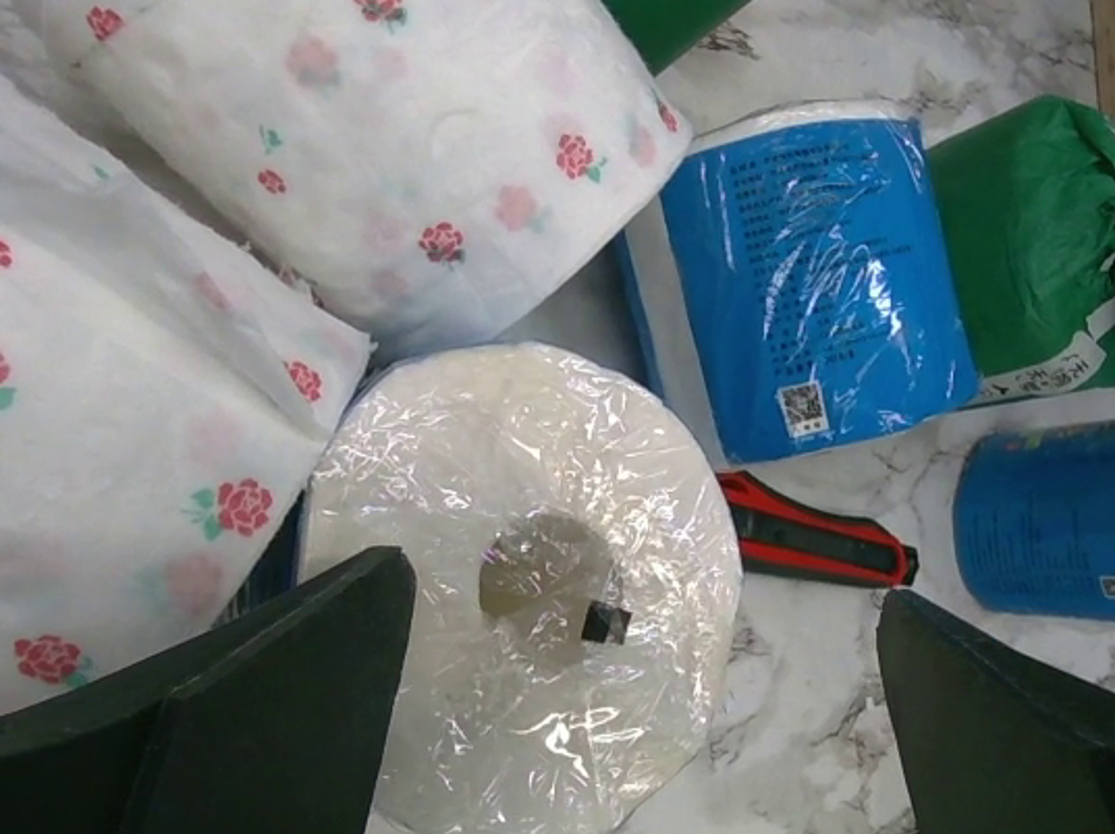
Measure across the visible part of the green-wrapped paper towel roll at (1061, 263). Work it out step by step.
Real span ≈ 10.8 cm
Edge pixels: (1028, 102), (1087, 387)
Span in the image = √((1087 - 1028)² + (387 - 102)²) = 291 px
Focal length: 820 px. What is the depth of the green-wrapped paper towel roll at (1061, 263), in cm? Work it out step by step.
Distance from the camera = focal length · real span / span in the image = 820 · 10.8 / 291 = 30.4 cm
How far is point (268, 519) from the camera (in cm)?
13.8
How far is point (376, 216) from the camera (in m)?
0.181
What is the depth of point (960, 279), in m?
0.304
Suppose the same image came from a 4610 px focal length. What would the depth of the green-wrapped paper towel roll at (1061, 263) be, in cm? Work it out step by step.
Distance from the camera = focal length · real span / span in the image = 4610 · 10.8 / 291 = 171.1 cm
